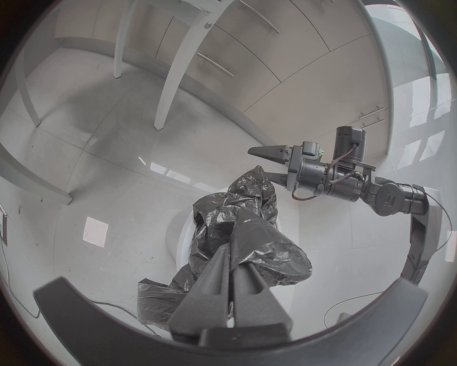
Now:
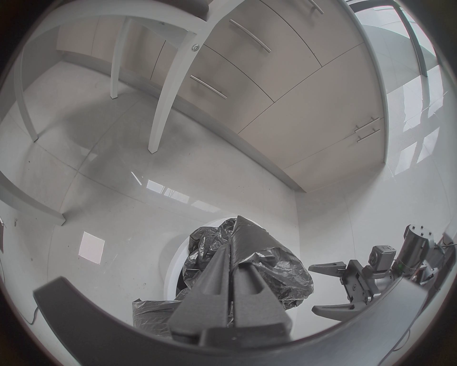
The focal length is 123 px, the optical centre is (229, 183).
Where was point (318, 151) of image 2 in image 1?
[322, 134]
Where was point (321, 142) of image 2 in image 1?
[325, 125]
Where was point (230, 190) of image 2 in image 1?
[234, 168]
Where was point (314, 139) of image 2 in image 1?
[319, 122]
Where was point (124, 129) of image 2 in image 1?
[129, 106]
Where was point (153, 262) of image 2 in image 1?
[160, 235]
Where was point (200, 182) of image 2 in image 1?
[205, 159]
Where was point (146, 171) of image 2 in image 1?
[152, 148]
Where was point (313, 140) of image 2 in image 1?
[317, 123]
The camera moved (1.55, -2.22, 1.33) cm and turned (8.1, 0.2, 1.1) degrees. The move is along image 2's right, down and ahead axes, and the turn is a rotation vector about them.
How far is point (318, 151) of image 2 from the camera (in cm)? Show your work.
In image 1: (322, 134)
Lens distortion: too large to triangulate
Estimated depth ~ 56.2 cm
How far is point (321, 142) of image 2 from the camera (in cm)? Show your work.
In image 1: (325, 125)
Lens distortion: too large to triangulate
Estimated depth ~ 51.1 cm
